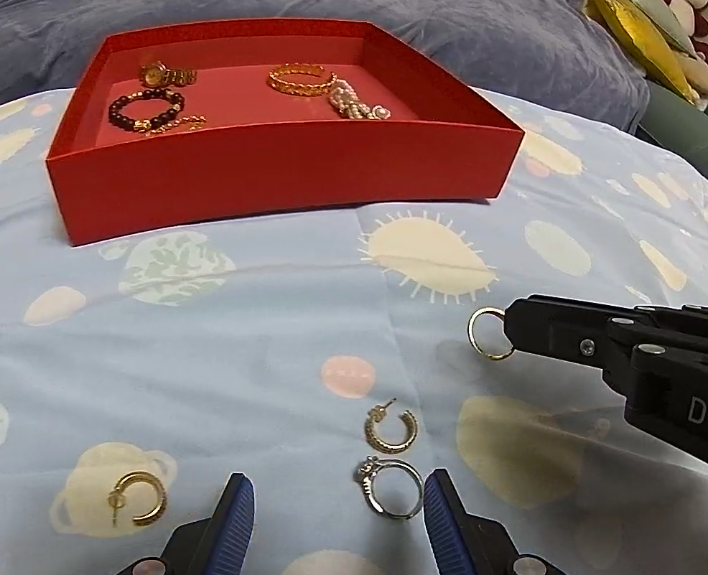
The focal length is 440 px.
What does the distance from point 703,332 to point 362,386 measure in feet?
0.422

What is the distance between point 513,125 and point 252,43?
0.250m

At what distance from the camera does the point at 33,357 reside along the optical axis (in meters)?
0.138

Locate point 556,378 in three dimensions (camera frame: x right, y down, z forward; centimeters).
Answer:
(8.9, 3.7, 17.8)

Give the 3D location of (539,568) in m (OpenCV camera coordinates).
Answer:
(0.037, 0.052, 0.067)

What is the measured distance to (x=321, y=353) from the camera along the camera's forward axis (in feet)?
0.539

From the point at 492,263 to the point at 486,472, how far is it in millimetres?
117

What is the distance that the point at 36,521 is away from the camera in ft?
0.323

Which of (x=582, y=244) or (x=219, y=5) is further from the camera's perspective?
(x=219, y=5)

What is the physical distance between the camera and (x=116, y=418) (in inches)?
5.10

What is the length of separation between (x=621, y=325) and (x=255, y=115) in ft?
0.890

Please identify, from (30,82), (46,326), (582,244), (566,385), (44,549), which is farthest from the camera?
(30,82)

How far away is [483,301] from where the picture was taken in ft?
0.659

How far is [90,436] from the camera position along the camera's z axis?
0.404 ft

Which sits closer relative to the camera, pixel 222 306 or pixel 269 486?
pixel 269 486

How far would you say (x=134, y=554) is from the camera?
3.96 inches

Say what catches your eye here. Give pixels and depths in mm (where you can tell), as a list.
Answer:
- silver ring (390, 487)
- gold ring (490, 334)
- bed (267, 338): 164 mm

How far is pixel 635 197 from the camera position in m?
0.353
